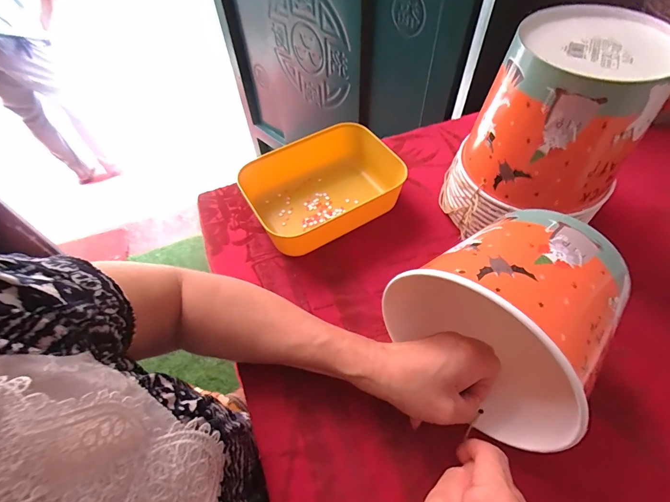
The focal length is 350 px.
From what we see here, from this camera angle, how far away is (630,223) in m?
0.41

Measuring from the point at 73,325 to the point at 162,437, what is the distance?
0.297 ft

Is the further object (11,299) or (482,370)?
(482,370)

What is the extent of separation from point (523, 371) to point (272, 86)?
3.521ft

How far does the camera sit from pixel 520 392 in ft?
0.99

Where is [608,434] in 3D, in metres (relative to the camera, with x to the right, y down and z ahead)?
(0.243, 0.164, 0.309)

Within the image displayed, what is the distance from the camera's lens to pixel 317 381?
33.6 centimetres

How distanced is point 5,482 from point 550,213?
0.39 meters

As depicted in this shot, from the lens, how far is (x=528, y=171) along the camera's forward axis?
0.34 metres

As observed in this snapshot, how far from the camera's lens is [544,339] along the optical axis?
20.5 centimetres

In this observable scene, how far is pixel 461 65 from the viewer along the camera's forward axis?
0.56m

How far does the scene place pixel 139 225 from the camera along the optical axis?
5.015ft

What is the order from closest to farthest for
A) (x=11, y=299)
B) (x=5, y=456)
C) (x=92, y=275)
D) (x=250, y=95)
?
(x=5, y=456)
(x=11, y=299)
(x=92, y=275)
(x=250, y=95)

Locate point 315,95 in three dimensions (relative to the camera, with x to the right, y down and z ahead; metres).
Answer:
(-0.051, -0.403, 0.912)

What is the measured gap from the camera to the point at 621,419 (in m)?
0.32

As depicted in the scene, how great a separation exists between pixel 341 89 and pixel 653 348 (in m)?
0.72

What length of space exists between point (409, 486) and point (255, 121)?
3.944ft

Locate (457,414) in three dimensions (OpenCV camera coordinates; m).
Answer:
(0.098, 0.132, 0.280)

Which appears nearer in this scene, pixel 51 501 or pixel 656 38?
pixel 51 501

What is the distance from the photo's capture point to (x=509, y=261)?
0.25 m

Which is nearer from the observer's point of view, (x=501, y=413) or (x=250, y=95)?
(x=501, y=413)

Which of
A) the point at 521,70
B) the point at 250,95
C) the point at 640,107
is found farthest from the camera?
the point at 250,95

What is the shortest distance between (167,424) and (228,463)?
0.214ft
